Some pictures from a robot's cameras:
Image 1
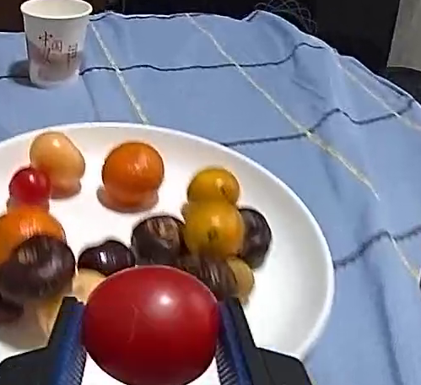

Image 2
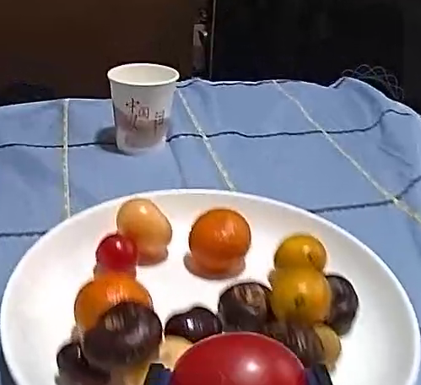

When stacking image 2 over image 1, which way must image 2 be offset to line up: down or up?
Up.
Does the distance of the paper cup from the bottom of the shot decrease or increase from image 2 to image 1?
Increase.
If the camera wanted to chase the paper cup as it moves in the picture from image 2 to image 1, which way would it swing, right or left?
Left.
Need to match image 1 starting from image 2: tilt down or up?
Down.
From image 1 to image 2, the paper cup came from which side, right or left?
Left.
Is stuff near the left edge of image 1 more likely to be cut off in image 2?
No.
